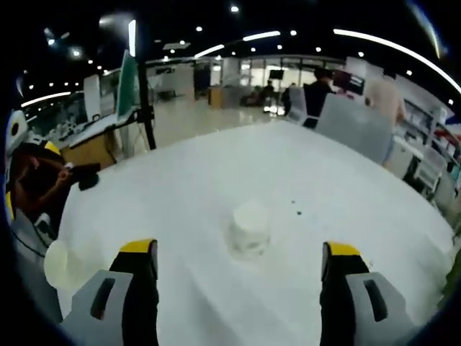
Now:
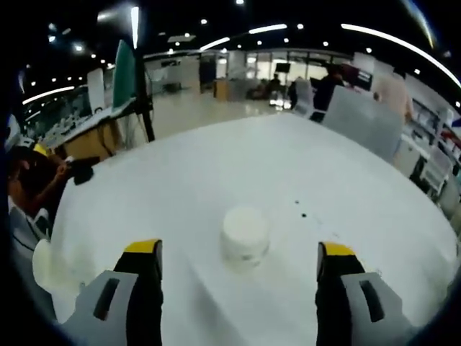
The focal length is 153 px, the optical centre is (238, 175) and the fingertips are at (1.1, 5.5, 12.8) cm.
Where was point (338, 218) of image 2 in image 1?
[333, 216]
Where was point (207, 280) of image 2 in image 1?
[206, 280]
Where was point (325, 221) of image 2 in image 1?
[321, 219]
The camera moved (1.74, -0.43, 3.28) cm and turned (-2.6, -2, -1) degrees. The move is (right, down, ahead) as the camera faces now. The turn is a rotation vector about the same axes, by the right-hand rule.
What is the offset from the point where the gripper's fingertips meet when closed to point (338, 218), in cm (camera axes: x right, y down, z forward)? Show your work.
In image 1: (333, 216)
Lens distortion: too large to triangulate
Depth ≈ 24.9 cm
Right of the camera ≈ 20.1 cm
Down from the camera ≈ 8.6 cm
Offset = (right, down, depth) - fingertips = (20.1, 8.6, 24.9) - (1.1, 5.5, 12.8) = (19.0, 3.1, 12.1) cm
Between the fingers? no
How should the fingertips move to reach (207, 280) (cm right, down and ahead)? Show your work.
In image 1: (206, 280)
Lens distortion: too large to triangulate
Depth ≈ 16.7 cm
Right of the camera ≈ -4.2 cm
Down from the camera ≈ 14.1 cm
Offset = (right, down, depth) - fingertips = (-4.2, 14.1, 16.7) - (1.1, 5.5, 12.8) = (-5.3, 8.6, 3.9) cm
Between the fingers? no
